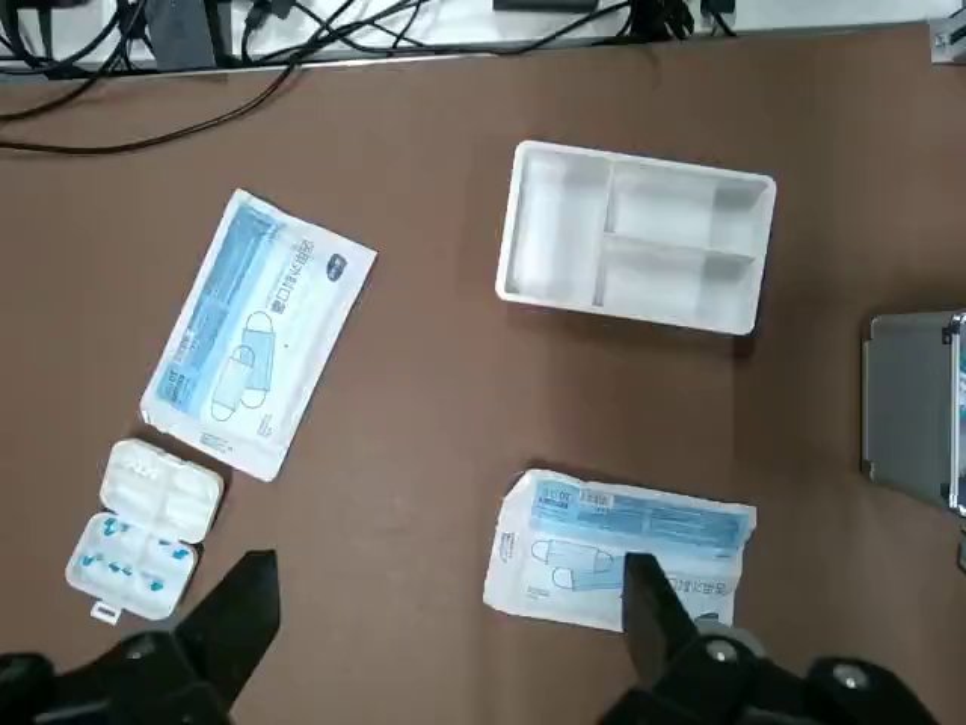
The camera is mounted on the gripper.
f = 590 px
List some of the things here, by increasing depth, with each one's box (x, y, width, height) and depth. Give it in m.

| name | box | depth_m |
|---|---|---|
| gray metal case | [862, 311, 104, 204] | 0.487 |
| white compartment tray | [497, 140, 279, 195] | 0.545 |
| white blue mask packet | [140, 190, 236, 290] | 0.555 |
| white plastic pill box | [65, 440, 158, 184] | 0.567 |

